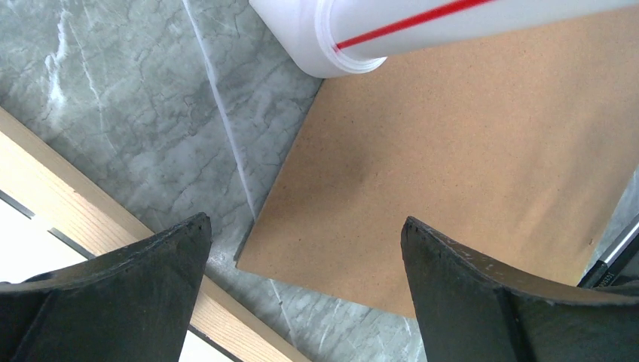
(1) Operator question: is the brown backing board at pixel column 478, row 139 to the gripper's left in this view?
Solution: No.
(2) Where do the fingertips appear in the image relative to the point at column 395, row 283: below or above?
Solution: Above.
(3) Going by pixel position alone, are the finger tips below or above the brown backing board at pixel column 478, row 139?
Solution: Below.
